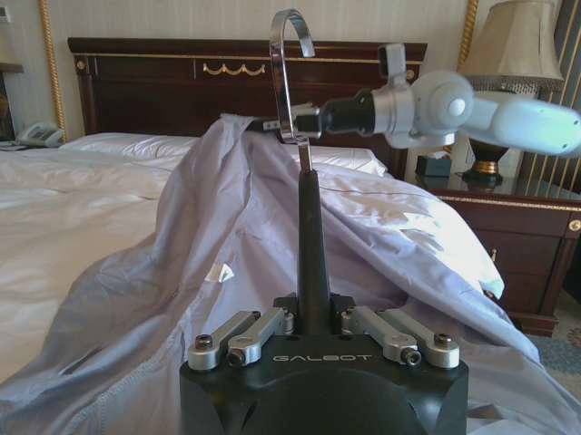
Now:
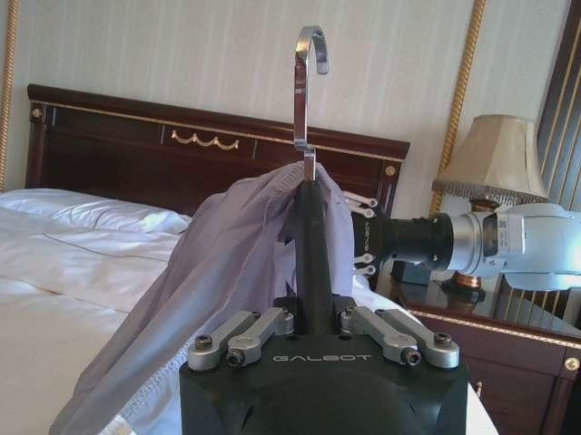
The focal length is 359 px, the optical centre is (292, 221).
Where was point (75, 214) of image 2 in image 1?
[138, 150]
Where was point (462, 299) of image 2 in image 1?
[481, 185]
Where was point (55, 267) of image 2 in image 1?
[150, 182]
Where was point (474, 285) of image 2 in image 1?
[492, 171]
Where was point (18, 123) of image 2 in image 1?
[66, 78]
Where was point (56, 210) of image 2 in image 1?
[122, 149]
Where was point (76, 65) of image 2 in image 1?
[105, 13]
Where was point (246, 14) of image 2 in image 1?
out of view
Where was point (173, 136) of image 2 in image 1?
[205, 69]
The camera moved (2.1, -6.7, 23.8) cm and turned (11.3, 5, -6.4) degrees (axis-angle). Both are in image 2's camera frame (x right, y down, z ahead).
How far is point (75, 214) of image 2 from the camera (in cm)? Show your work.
In image 1: (138, 150)
Lens distortion: small
Corrected for the turn = (138, 150) rotated by (-11.3, -5, 6.4) degrees = (109, 202)
Disparity in x = 109 - 75 = 34 px
Pixels from centre = 109 - 292 = -183 px
Depth = (focal length × move right - pixels from centre × move ahead) / disparity = (359 × 2.1 - (-183) × 23.8) / 34 = (753.9 - (-4355.4)) / 34 = 5109.3 / 34 = 150.3 cm
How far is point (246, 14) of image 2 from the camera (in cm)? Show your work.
In image 1: out of view, so can't triangulate
Estimated depth ≈ 175.6 cm
